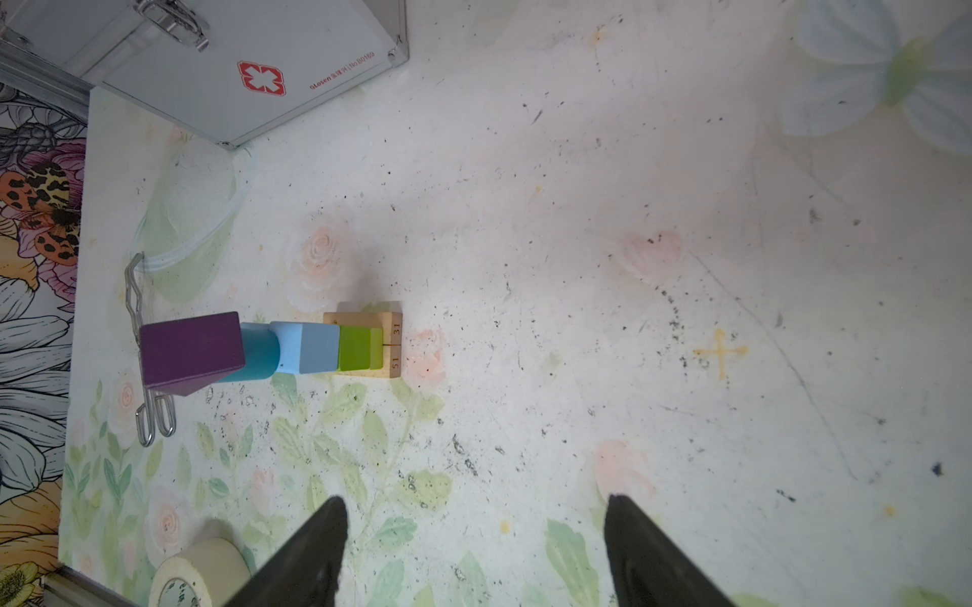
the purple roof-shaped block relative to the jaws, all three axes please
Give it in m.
Left: 0.138 meters / up: 0.001 meters / forward: 0.084 meters
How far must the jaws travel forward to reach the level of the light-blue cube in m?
0.122 meters
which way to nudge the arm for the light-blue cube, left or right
Left
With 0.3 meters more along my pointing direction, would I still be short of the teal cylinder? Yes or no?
No
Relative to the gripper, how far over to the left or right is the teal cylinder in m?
Left: 0.124 meters
